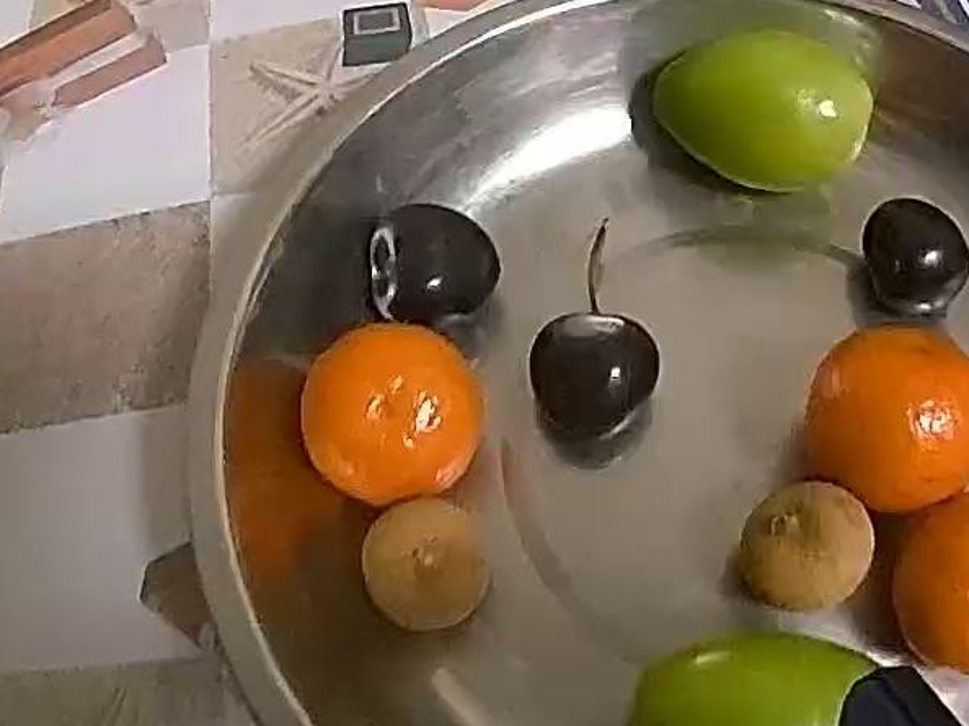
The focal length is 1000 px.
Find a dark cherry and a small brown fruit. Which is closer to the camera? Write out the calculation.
Dark cherry: pixel (434, 266), depth ≈ 22.0 cm
Small brown fruit: pixel (426, 565), depth ≈ 18.7 cm
Depths: 18.7 < 22.0
Closer to the camera: small brown fruit
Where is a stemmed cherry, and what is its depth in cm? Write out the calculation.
Location: (594, 372)
Opposite edges: (553, 318), (659, 379)
Size in the image = √((659 − 553)² + (379 − 318)²) = 122 px
Physical size ≈ 2.6 cm
Distance from the camera = focal length × physical size / size in the image = 1000 × 2.6 / 122 = 21.3 cm
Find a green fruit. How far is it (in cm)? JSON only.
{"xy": [765, 111], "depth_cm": 21.7}
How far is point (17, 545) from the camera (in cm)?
22.5
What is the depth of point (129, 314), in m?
0.251
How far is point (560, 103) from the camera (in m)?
0.246
